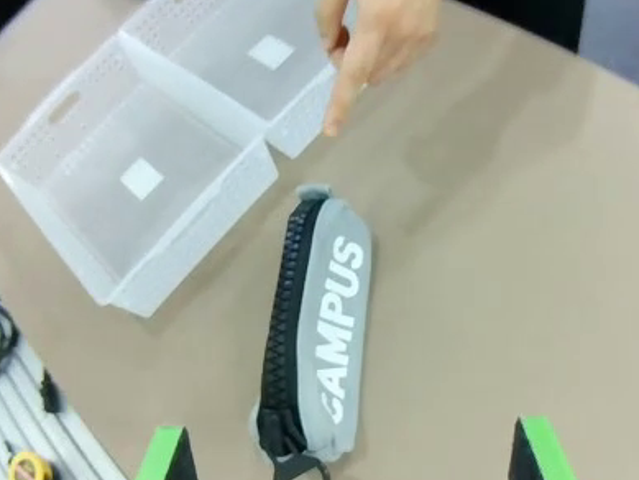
i need the depth for the spot at pixel [587, 433]
[A] 32.8 in
[B] 138.0 in
[C] 16.0 in
[D] 67.3 in
Answer: C
Is the spot at pixel [460, 161] at less than 17 in from the camera?
[A] No
[B] Yes
Answer: A
Could you estimate how far the spot at pixel [615, 61] is from the camera?
[A] 62.6 in
[B] 15.2 in
[C] 127.3 in
[D] 30.8 in
Answer: A
Distance of the spot at pixel [56, 36] from the lens?
[A] 54.5 in
[B] 33.3 in
Answer: B
The spot at pixel [92, 140] — depth?
[A] 15.8 in
[B] 27.5 in
Answer: B
What's the depth of the spot at pixel [375, 53] in this frame?
[A] 7.3 in
[B] 15.3 in
Answer: B
The spot at pixel [362, 63] — depth?
[A] 15.2 in
[B] 27.7 in
Answer: A
